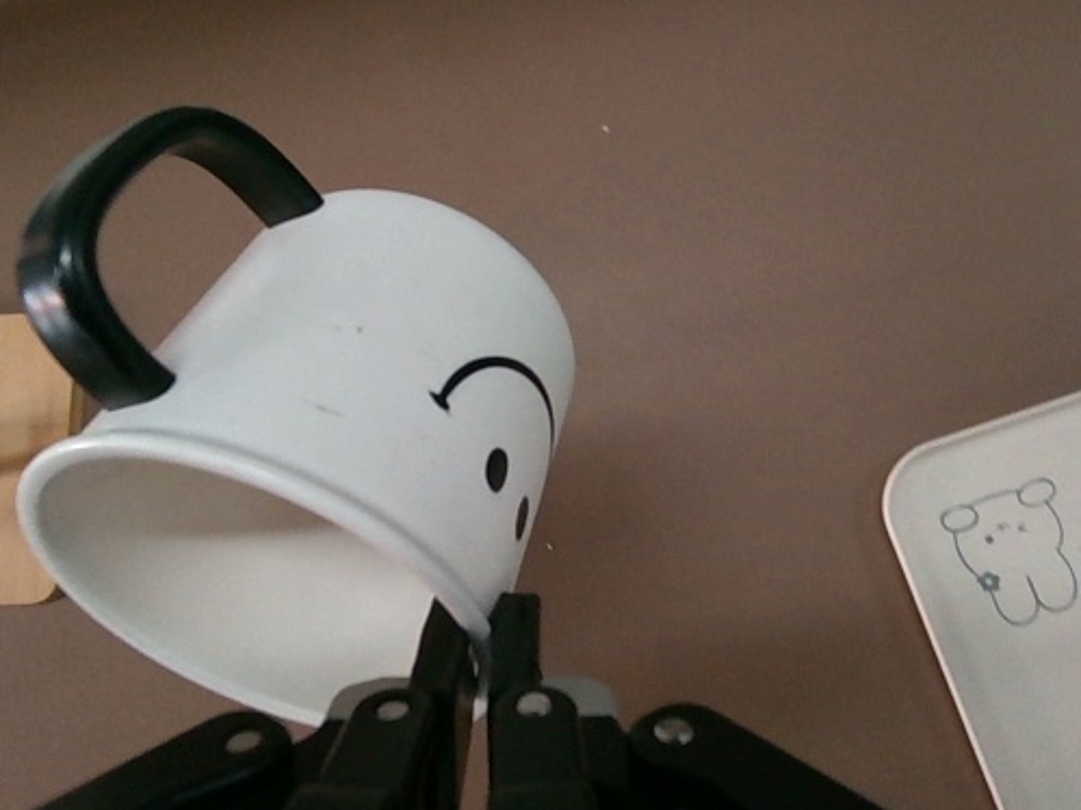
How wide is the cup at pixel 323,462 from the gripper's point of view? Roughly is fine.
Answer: 9 centimeters
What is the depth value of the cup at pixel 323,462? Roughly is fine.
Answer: 13 centimeters
